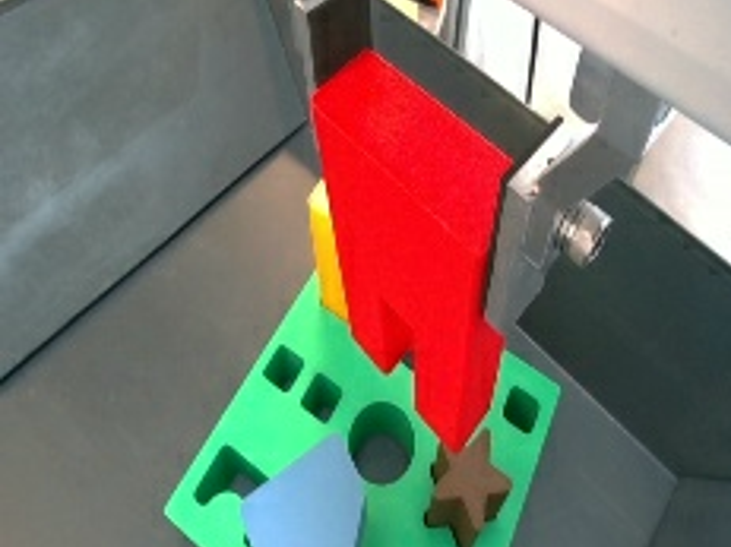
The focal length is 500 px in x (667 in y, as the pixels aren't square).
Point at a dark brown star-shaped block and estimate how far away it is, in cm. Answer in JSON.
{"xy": [469, 491], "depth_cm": 32.7}
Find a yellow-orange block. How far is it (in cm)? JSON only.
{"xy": [324, 245], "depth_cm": 38.3}
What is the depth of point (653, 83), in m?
0.067
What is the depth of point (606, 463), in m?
0.443
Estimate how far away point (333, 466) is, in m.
0.278
